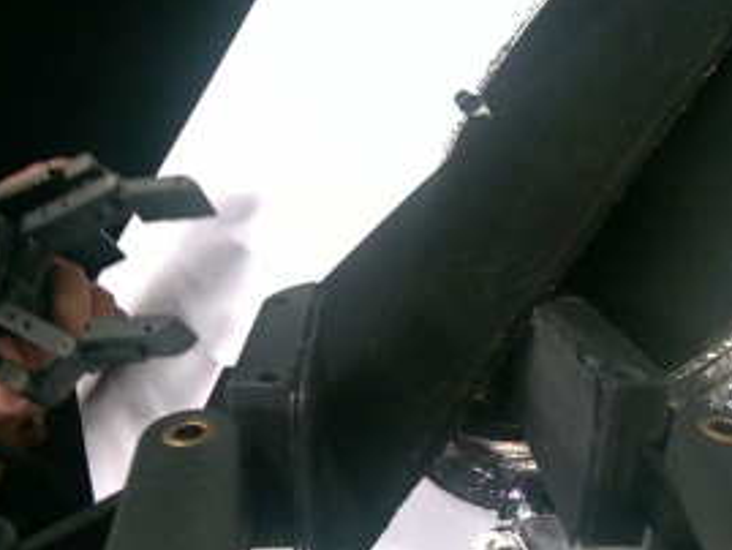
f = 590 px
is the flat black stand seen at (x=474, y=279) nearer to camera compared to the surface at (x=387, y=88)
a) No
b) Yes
b)
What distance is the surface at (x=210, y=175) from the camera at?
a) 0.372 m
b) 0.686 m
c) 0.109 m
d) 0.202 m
a)
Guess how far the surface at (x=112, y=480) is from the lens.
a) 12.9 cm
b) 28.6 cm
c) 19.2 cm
b)
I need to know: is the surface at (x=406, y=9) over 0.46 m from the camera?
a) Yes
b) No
b)
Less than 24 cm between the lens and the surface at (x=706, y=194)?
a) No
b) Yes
b)
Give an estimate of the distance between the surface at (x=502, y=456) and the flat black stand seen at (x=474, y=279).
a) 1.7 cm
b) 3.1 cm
b)
